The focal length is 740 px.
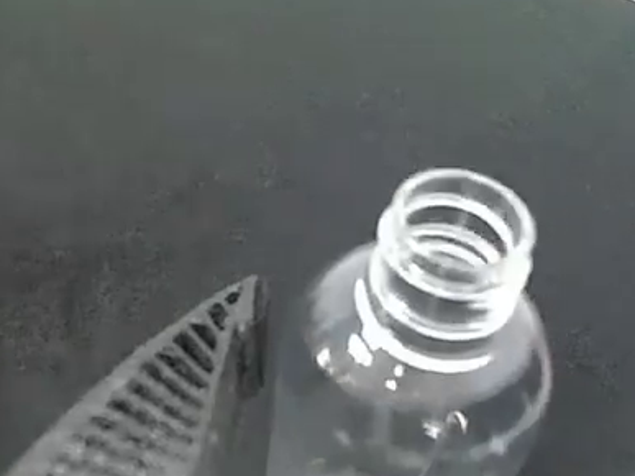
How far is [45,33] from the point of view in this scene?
33.3 cm

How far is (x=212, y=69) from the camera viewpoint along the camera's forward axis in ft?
1.076

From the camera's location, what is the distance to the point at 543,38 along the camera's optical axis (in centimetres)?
37.0

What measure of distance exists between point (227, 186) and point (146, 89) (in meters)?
0.067

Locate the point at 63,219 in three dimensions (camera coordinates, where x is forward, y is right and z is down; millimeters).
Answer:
(267, -89, -7)

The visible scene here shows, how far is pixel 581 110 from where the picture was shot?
0.332 metres

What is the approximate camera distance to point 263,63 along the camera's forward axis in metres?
0.335

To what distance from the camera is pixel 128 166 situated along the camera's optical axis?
0.925 ft

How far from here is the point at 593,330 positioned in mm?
253

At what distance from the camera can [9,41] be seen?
1.074 feet

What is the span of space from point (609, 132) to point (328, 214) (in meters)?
0.139

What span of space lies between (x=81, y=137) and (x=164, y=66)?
5.7cm

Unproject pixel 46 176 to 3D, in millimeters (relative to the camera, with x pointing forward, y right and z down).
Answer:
(277, -99, -23)

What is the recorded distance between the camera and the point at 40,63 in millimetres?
318

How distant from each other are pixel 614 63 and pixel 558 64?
3.0 cm

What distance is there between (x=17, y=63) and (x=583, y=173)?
0.792ft

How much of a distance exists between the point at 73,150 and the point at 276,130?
78 mm

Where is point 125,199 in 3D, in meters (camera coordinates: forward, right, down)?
(0.273, -0.069, -0.014)
